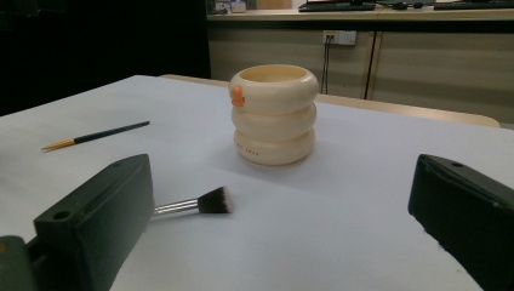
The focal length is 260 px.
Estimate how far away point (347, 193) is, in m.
0.261
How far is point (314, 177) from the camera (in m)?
0.286
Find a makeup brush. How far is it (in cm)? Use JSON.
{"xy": [212, 203], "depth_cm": 24.1}
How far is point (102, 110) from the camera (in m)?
0.493
